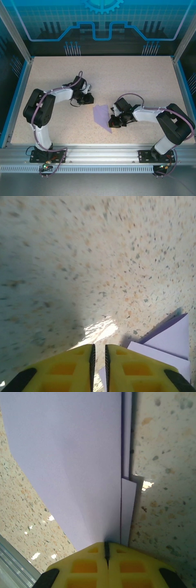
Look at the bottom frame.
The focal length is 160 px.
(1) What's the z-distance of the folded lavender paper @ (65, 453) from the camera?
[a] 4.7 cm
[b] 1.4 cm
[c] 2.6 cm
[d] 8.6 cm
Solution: [d] 8.6 cm
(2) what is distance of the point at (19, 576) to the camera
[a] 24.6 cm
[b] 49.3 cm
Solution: [a] 24.6 cm
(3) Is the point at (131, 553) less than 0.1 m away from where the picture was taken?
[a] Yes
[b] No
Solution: [a] Yes
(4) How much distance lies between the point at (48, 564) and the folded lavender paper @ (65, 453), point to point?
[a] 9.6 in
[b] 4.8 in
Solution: [b] 4.8 in
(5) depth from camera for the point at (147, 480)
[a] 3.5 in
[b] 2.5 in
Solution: [b] 2.5 in
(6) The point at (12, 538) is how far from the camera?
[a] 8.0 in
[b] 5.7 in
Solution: [a] 8.0 in
